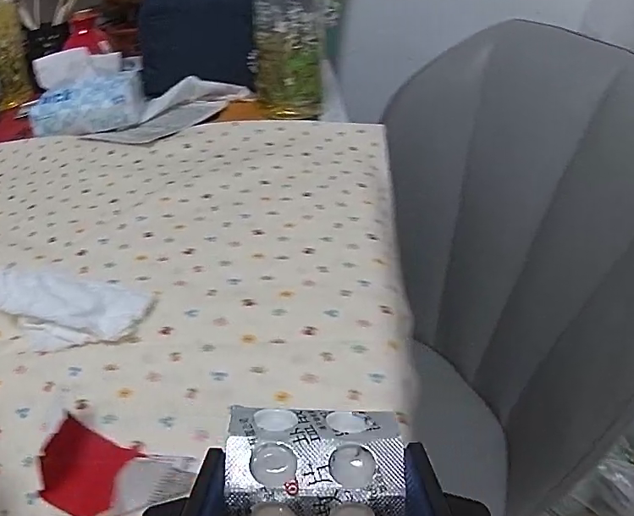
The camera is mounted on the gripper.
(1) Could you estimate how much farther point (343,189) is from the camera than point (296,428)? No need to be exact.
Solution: 356 millimetres
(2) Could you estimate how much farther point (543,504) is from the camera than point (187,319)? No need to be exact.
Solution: 141 millimetres
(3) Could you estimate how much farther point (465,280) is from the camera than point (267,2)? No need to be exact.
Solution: 103 millimetres
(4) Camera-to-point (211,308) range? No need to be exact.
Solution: 333 millimetres
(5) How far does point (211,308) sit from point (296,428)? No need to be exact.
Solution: 224 millimetres
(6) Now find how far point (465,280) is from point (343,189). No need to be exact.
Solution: 268 millimetres
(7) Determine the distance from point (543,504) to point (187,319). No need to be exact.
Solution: 413 millimetres
